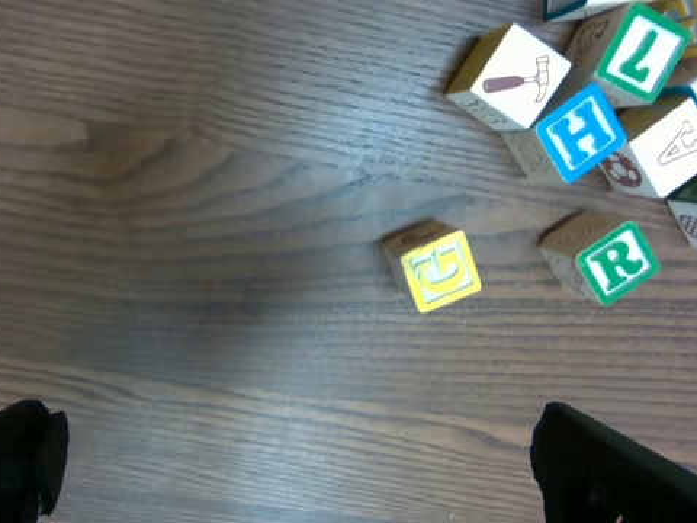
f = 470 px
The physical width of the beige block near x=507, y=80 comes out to 3.8 centimetres.
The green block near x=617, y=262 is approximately 3.0 centimetres in width.
